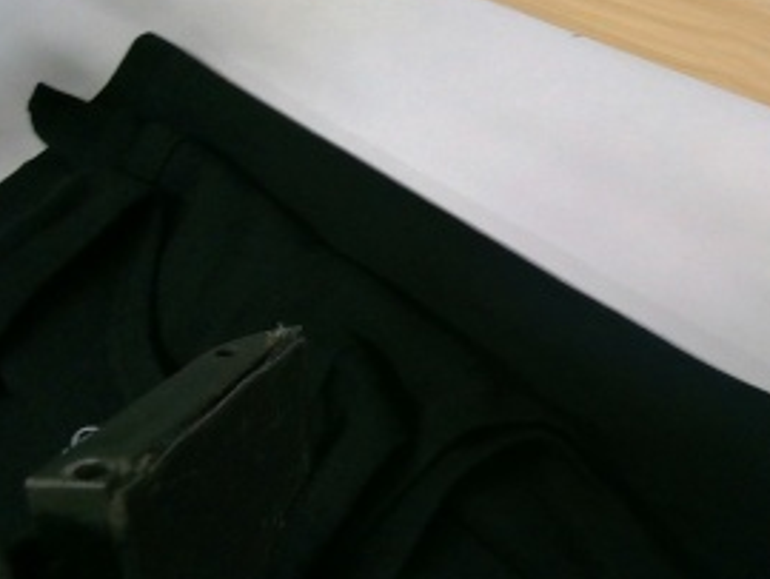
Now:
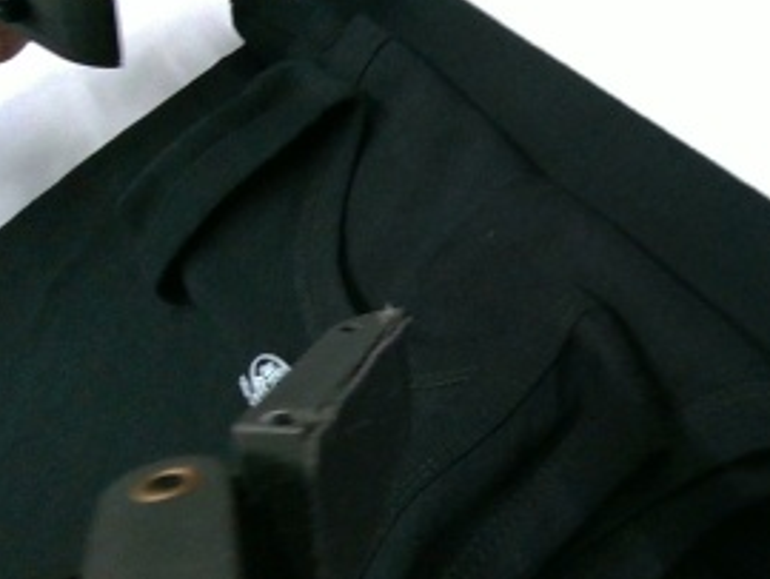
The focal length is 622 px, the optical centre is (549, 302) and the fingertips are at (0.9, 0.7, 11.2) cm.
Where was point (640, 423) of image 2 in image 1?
[387, 427]
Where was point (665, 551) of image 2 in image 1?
[417, 520]
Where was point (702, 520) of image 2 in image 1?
[439, 489]
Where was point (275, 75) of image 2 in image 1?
[75, 182]
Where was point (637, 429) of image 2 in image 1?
[384, 432]
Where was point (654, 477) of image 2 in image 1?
[400, 465]
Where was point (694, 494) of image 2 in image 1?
[432, 472]
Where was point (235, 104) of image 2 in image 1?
[36, 211]
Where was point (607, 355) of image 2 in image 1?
[360, 380]
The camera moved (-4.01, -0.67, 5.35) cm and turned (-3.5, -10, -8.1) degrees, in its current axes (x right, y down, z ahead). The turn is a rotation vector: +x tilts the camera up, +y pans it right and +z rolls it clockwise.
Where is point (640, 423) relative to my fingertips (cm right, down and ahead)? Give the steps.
Same point in image 1: (387, 427)
Lens distortion: small
Corrected for the turn = (387, 427) rotated by (3.5, 10, 8.1) degrees = (487, 369)
Disparity in x = 487 − 640 = -153 px
Pixels from centre = 487 − 549 = -62 px
Depth = (focal length × move right − pixels from centre × move ahead) / disparity = (622 × (-4.01) − (-62) × 5.35) / (-153) = (-2494.22 − (-331.7)) / (-153) = -2162.52 / (-153) = 14.1 cm
Right of the camera = (x − centre x) × depth / focal length = (640 − 549) × 14.1 / 622 = 2.1 cm
Down from the camera = (y − centre y) × depth / focal length = (423 − 302) × 14.1 / 622 = 2.7 cm
From the fingertips = (right, down, depth) − fingertips = (2.1, 2.7, 14.1) − (0.9, 0.7, 11.2) = (1.2, 2.0, 2.9) cm
If I closed now, would that point be between the fingertips? no
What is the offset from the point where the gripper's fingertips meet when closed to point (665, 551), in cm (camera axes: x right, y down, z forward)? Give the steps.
Same point in image 1: (417, 520)
Lens distortion: small
Corrected for the turn = (417, 520) rotated by (3.5, 10, 8.1) degrees = (503, 461)
Disparity in x = 503 − 665 = -162 px
Pixels from centre = 503 − 549 = -46 px
Depth = (focal length × move right − pixels from centre × move ahead) / disparity = (622 × (-4.01) − (-46) × 5.35) / (-162) = (-2494.22 − (-246.1)) / (-162) = -2248.12 / (-162) = 13.9 cm
Right of the camera = (x − centre x) × depth / focal length = (665 − 549) × 13.9 / 622 = 2.6 cm
Down from the camera = (y − centre y) × depth / focal length = (551 − 302) × 13.9 / 622 = 5.6 cm
From the fingertips = (right, down, depth) − fingertips = (2.6, 5.6, 13.9) − (0.9, 0.7, 11.2) = (1.7, 4.9, 2.7) cm
If I closed now, would that point be between the fingertips? no
